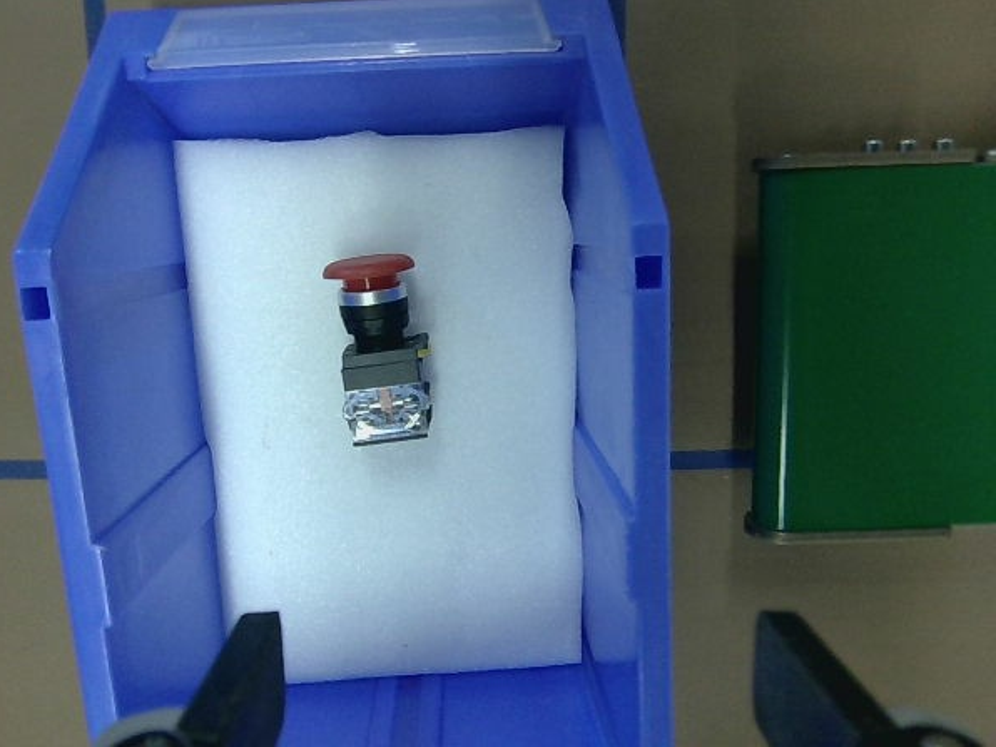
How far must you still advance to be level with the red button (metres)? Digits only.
0.159

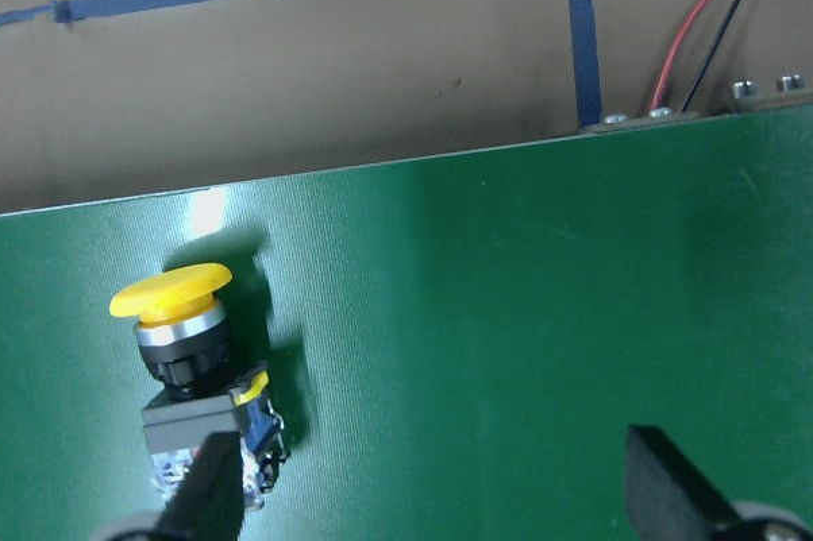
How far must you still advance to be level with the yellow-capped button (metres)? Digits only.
0.049

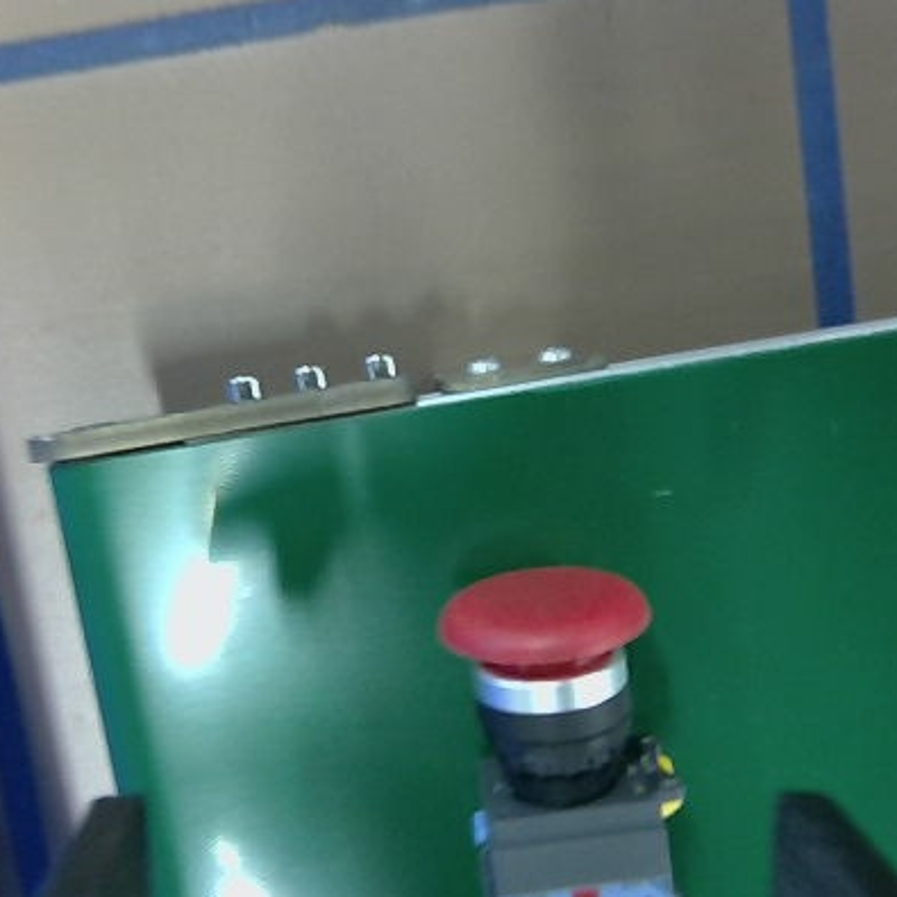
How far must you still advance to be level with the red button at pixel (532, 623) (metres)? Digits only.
0.053

